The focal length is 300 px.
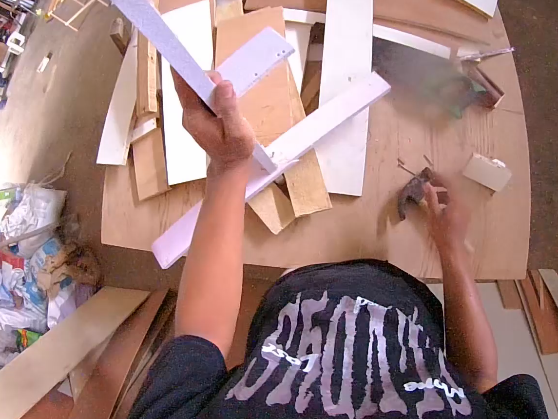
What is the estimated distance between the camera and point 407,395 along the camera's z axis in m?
0.237

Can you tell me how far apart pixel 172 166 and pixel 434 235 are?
0.608m

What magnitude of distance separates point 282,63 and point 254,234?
0.404 meters

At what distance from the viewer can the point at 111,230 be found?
31.96 inches

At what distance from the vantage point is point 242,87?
64.2 cm

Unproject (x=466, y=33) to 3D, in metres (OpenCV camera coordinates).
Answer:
(0.478, -0.467, 0.566)

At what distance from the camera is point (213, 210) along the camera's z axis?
0.371 meters

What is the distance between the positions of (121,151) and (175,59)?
0.661 meters

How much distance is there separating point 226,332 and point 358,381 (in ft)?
0.620

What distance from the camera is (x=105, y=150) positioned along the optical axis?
31.60 inches

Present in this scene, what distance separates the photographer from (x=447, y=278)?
447mm

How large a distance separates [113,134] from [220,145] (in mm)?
641

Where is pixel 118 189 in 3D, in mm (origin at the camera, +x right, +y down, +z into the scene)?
(-492, -64, 824)

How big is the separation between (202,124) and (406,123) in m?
0.518

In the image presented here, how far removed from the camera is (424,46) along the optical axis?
59.5cm

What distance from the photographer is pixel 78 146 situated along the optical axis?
1.881 metres

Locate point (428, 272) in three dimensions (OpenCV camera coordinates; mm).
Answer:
(344, 143, 617)

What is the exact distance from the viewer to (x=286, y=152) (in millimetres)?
573
